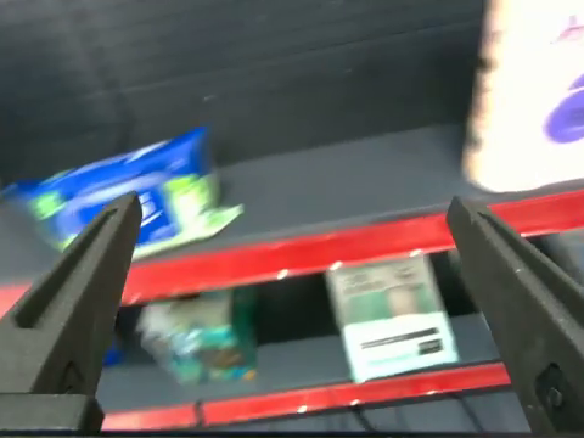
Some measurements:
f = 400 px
Q: I want to know how far the surface at (128, 158) is from the camera. Report lengths in inches. Round it. Return JSON.
A: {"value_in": 15}
Q: What depth would a depth sensor at the camera report for the surface at (579, 88) in inches? Round it. Return JSON.
A: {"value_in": 13}
Q: Give the depth of the surface at (186, 56) relative to the camera. Report lengths in inches. Round it. Return JSON.
A: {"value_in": 22}
Q: Check whether the distance from the camera to the surface at (324, 93) is below 42in. Return JSON.
A: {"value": true}
Q: I want the one farther from the camera, the surface at (119, 173) or the surface at (360, 181). Return JSON.
A: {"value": "surface at (360, 181)"}
Q: Depth to the surface at (443, 95), please. Report lengths in inches. Round it. Return JSON.
A: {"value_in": 22}
Q: How much is the distance from the surface at (128, 158) to the surface at (186, 56) in inches? Round it. Return JSON.
A: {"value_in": 10}
